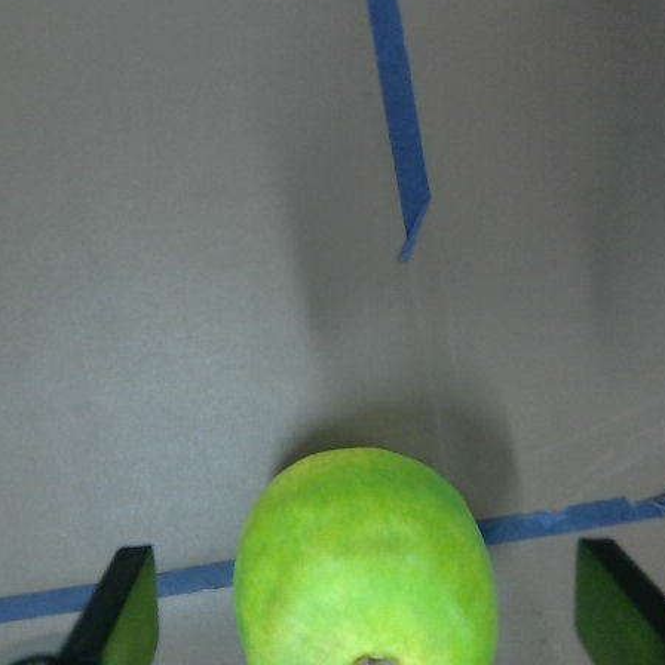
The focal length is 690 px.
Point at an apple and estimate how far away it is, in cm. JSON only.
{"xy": [361, 567], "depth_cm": 18.7}
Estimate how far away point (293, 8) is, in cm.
21.4
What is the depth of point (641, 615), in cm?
11.5
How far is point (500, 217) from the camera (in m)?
0.222
